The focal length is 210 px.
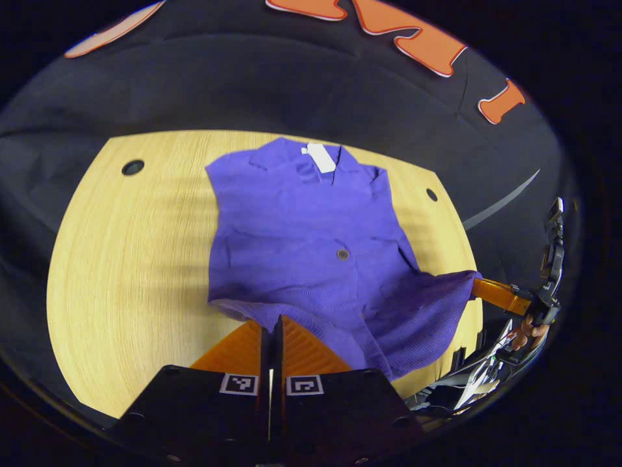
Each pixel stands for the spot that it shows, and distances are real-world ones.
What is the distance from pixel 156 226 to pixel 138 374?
0.300m

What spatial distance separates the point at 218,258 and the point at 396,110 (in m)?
0.551

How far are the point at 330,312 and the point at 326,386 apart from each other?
0.266 m

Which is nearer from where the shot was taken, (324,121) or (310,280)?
(310,280)

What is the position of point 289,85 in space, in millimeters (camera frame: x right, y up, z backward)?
(-23, 339, -316)

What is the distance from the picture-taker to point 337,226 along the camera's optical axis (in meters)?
0.396

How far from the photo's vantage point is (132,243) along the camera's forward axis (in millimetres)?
256

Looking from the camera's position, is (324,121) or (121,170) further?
(324,121)

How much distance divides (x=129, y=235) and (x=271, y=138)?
1.376 feet

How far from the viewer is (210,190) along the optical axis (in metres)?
0.360

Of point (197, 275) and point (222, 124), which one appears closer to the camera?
point (197, 275)

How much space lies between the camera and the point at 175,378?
5.1cm

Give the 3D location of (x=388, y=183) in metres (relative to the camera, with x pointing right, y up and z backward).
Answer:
(0.214, 0.150, -0.522)

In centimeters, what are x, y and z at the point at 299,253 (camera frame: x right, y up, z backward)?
(-1.9, -3.9, -35.1)

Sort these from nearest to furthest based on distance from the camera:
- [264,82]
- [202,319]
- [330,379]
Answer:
[330,379] → [202,319] → [264,82]

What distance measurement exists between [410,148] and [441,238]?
33.0cm

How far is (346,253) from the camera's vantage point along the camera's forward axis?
37.7 centimetres

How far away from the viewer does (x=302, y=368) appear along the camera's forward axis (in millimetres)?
82

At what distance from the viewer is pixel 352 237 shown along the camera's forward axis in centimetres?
39.6

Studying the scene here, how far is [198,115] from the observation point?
1.149 feet

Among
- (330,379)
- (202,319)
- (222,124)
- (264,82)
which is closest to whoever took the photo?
(330,379)

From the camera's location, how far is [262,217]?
0.359m

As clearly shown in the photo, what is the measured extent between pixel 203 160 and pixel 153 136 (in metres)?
0.195
